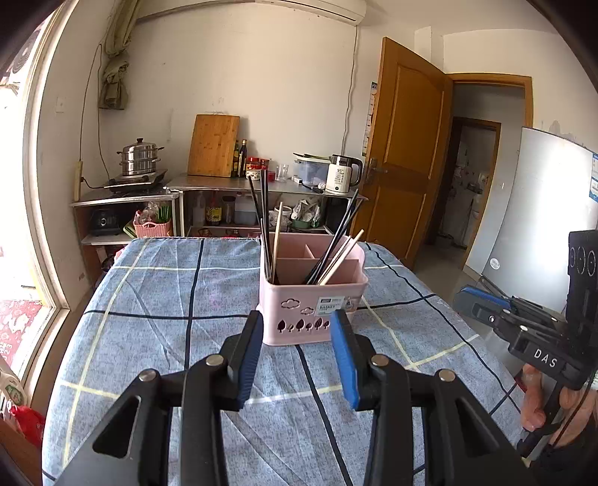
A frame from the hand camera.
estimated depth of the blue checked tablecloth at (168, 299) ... 35.9 centimeters
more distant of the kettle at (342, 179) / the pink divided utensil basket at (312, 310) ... the kettle
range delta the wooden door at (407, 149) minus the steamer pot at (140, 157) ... 40.0 centimeters
